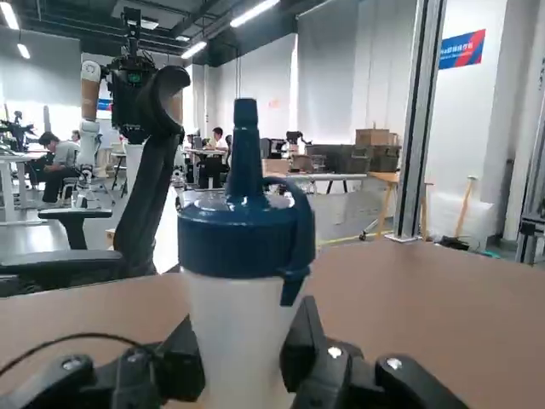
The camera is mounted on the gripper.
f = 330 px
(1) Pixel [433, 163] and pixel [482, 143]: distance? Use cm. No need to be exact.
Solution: Roughly 50 centimeters in a straight line.
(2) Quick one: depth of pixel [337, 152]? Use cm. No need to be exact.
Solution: Depth: 257 centimeters.
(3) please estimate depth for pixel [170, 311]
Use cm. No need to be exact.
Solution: 37 centimeters from the camera.
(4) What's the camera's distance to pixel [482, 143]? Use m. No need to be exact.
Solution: Around 3.08 meters.
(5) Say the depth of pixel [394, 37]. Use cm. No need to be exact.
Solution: I'd estimate 413 centimeters.
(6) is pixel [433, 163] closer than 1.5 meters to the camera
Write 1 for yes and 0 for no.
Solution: 0
